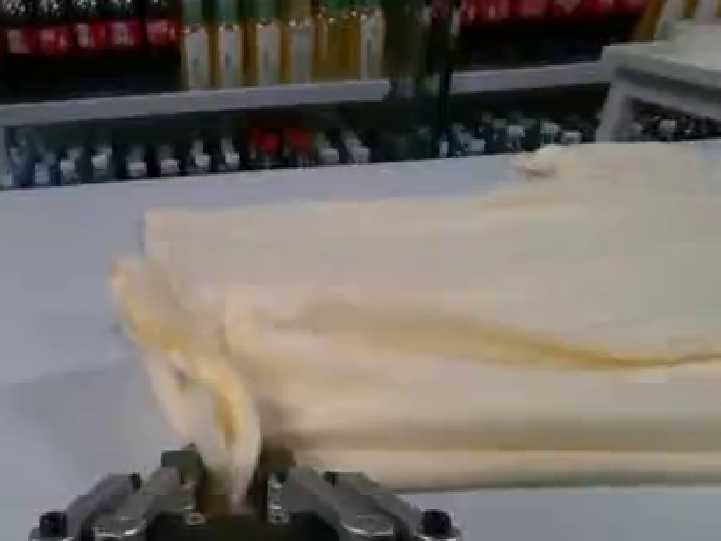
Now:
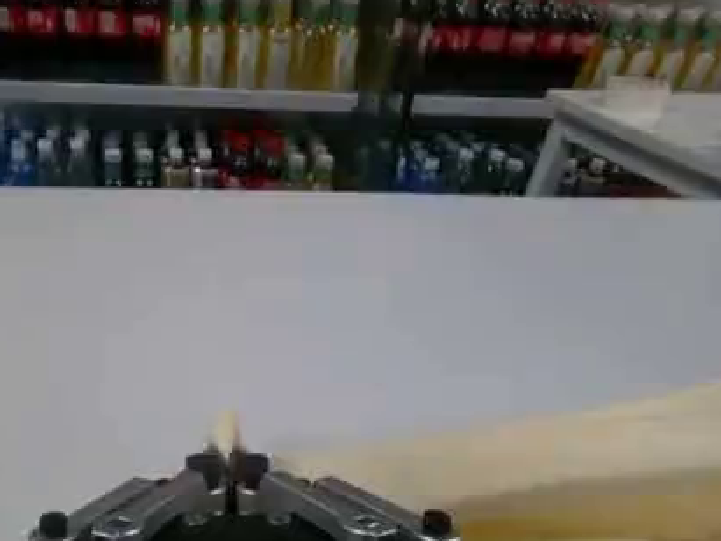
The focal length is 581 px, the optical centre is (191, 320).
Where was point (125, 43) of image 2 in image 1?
[140, 53]
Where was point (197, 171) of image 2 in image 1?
hidden
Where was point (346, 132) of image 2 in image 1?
[380, 122]
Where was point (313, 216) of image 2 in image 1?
[348, 190]
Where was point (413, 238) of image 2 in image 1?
[468, 201]
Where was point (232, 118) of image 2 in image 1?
[258, 120]
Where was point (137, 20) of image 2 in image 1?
[150, 27]
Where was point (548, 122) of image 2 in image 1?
[606, 85]
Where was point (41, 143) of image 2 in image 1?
[64, 164]
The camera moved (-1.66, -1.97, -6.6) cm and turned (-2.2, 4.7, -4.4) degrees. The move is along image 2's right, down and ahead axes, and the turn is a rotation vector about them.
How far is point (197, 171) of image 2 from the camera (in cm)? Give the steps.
Match in image 1: hidden, so can't triangulate
Depth by eye ≈ 133.9 cm
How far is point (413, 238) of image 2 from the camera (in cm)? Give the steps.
Match in image 1: (468, 201)
Lens distortion: small
With the camera's turn undone = (468, 201) rotated by (2.2, -4.7, 4.4) degrees = (422, 202)
Shift in y = 202 - 238 = -36 px
Pixels from centre = 202 - 320 = -118 px
Depth = (focal length * move down - pixels from centre * move ahead) / shift = (581 * (-1.97) - (-118) * (-6.6)) / (-36) = (-1144.57 - 778.8) / (-36) = -1923.37 / (-36) = 53.4 cm
